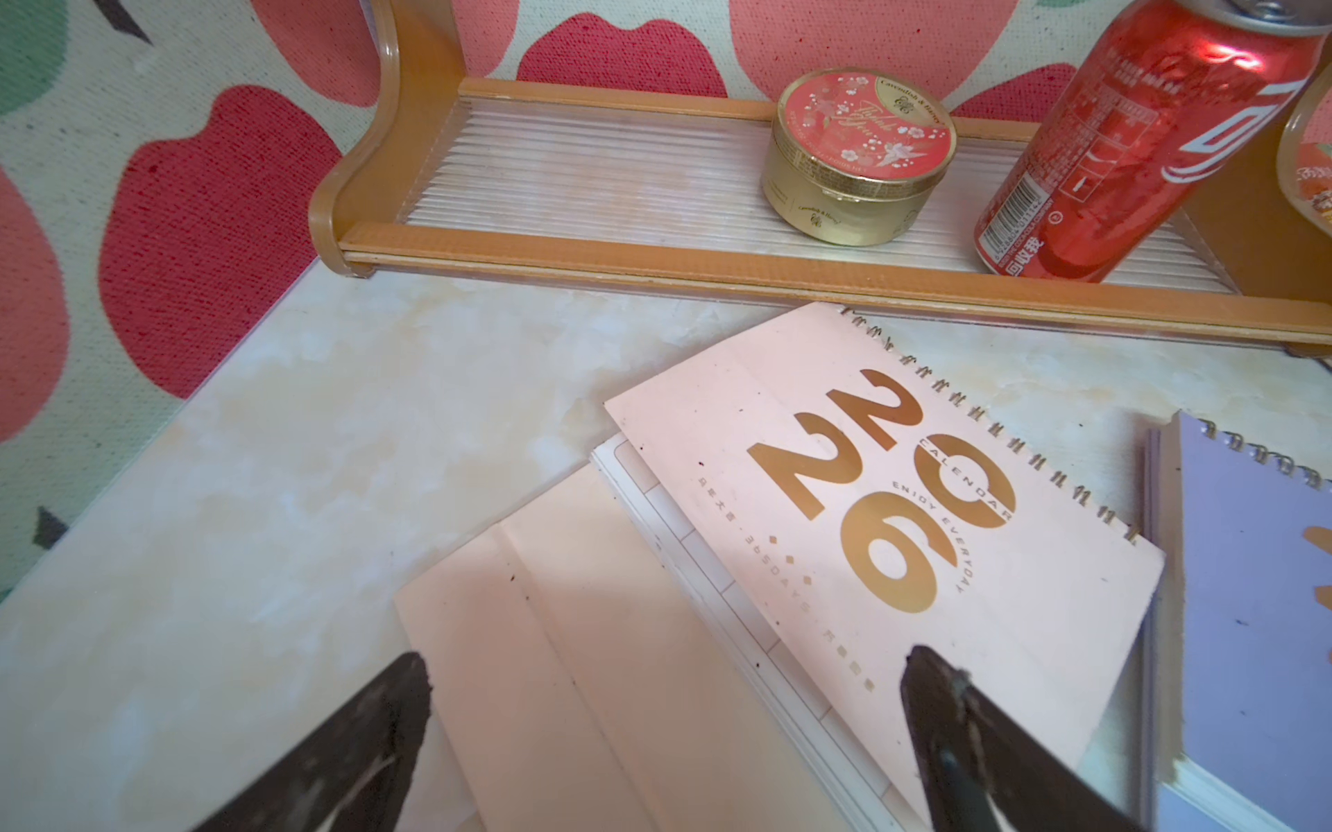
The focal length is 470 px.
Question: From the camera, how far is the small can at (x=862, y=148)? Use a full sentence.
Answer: Looking through the camera, the small can at (x=862, y=148) is about 244 millimeters away.

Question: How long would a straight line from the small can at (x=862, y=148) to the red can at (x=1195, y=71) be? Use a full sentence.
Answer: A string stretched from the small can at (x=862, y=148) to the red can at (x=1195, y=71) would measure 116 millimeters.

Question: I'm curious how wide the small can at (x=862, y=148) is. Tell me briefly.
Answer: The small can at (x=862, y=148) measures 89 millimeters across.

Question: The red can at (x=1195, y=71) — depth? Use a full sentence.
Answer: The scene depth at the red can at (x=1195, y=71) is 162 millimeters.

